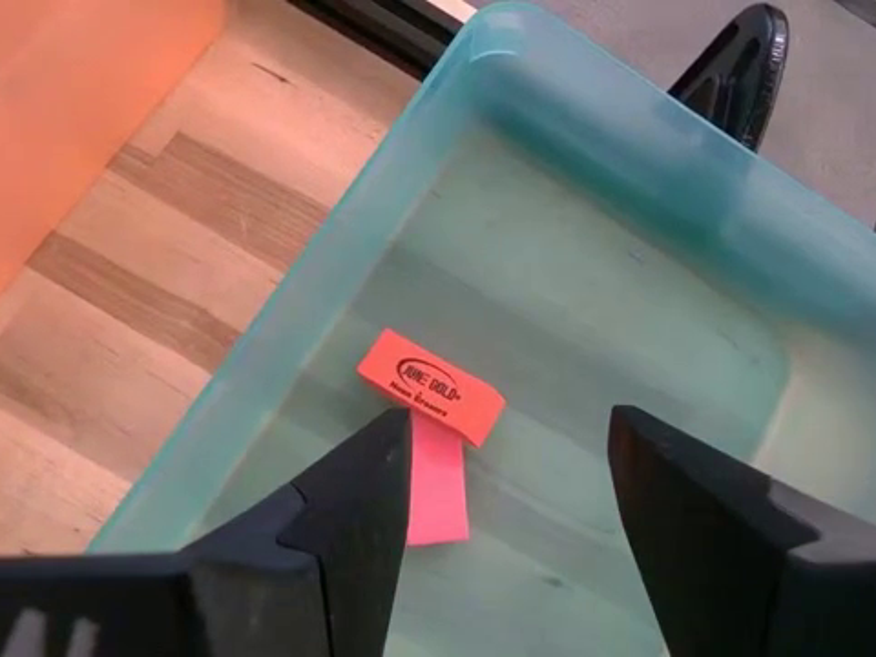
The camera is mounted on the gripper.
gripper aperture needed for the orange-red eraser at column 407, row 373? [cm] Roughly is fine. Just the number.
2
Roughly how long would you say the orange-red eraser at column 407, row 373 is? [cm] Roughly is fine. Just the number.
5
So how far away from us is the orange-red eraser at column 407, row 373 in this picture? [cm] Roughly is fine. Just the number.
21
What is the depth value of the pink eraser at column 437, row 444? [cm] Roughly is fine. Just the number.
21
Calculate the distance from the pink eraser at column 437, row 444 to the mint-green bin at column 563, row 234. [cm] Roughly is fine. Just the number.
10
